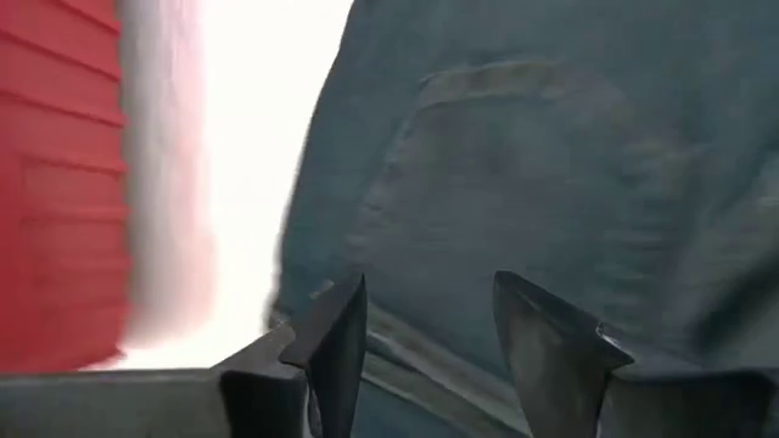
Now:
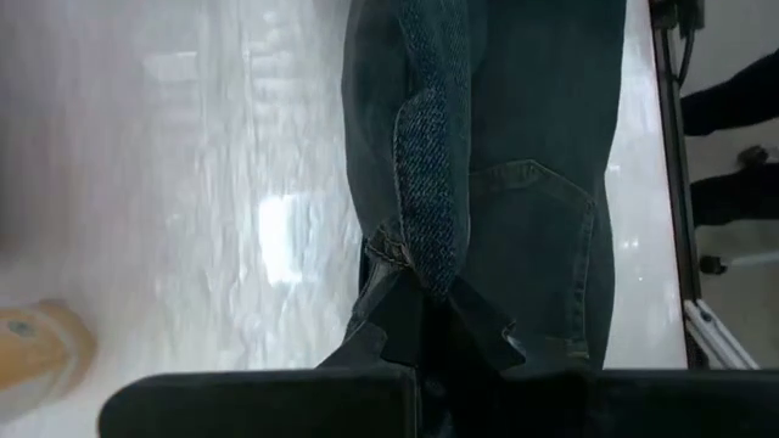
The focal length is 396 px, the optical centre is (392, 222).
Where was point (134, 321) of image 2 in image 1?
out of view
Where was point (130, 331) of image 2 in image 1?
out of view
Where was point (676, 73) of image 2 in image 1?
out of view
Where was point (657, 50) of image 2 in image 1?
out of view
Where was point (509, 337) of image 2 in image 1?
on the gripper
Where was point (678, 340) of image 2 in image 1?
out of view
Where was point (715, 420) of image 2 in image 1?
on the gripper
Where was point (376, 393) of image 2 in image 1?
on the gripper
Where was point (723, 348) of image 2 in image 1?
out of view
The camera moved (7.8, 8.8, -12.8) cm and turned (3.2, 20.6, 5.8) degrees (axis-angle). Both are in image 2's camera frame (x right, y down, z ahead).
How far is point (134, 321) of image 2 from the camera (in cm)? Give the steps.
Same point in image 1: out of view, so can't triangulate
Estimated depth ≈ 34.0 cm
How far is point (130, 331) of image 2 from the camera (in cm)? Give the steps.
Same point in image 1: out of view, so can't triangulate
Estimated depth ≈ 33.9 cm
